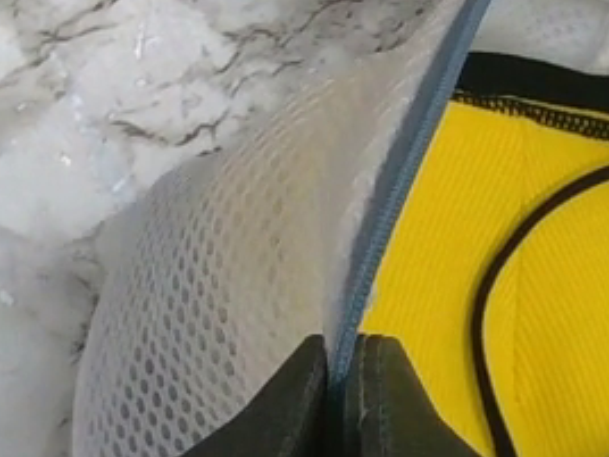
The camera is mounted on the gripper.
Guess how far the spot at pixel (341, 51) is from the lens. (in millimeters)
Around 286 millimeters

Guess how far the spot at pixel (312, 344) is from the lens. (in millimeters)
Around 136 millimeters

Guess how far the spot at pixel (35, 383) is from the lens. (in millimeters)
Around 247 millimeters

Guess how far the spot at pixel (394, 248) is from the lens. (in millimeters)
Around 206 millimeters

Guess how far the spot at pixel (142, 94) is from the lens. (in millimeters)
Around 261 millimeters

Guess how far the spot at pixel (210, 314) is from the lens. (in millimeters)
Around 166 millimeters

